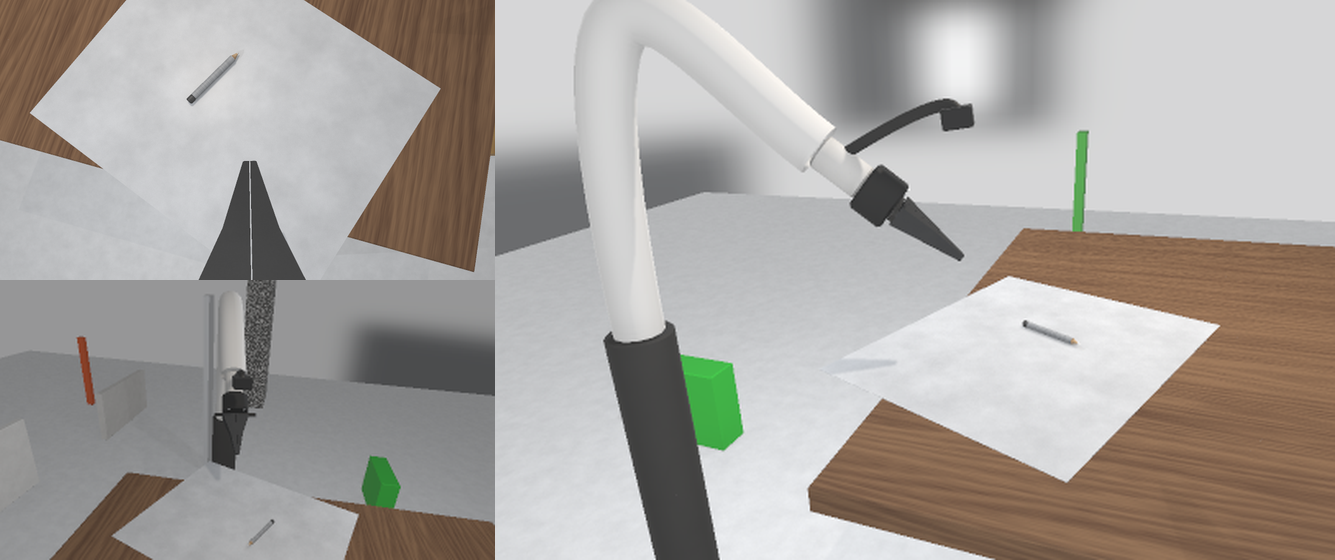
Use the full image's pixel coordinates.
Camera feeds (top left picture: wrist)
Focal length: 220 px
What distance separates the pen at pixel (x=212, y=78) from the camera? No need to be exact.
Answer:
about 28 cm
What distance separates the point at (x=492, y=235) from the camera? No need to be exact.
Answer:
about 115 cm
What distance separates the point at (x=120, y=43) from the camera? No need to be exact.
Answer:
about 29 cm
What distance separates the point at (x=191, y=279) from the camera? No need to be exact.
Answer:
about 111 cm
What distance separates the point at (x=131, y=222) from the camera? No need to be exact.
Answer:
about 114 cm
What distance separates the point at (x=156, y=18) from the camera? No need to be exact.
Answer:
about 29 cm
